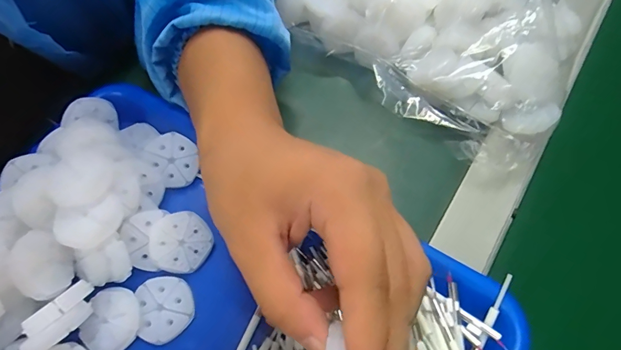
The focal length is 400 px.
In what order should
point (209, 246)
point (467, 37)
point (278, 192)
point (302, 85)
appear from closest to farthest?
point (278, 192) → point (209, 246) → point (467, 37) → point (302, 85)

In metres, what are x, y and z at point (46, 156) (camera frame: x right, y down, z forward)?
(-0.172, -0.012, 0.263)

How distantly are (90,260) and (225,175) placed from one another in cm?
10.8

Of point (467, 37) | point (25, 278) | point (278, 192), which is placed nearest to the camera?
point (278, 192)

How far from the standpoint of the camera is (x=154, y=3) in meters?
0.25

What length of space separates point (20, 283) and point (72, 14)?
0.19 meters

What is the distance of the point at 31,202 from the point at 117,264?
6.8 cm

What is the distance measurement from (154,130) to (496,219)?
259 mm

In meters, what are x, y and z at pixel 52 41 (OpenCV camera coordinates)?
(-0.162, -0.083, 0.253)

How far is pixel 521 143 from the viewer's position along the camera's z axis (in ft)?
0.94

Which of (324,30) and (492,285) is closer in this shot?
(492,285)

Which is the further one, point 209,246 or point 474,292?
point 209,246

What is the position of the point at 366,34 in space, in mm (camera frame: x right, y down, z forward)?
(44, -110, 315)

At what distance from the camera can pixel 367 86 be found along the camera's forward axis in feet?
1.08

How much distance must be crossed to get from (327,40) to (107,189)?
20.1cm

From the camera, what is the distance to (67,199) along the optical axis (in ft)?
0.78

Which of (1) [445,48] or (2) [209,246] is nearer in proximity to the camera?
(2) [209,246]

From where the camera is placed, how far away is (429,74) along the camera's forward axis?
0.989 feet

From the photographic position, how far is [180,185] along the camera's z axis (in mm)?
287

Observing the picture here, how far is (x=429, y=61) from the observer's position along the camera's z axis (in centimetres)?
30.7

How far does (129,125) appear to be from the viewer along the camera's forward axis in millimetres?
302

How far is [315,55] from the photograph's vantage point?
343 millimetres

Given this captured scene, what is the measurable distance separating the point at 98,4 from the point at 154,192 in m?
0.15
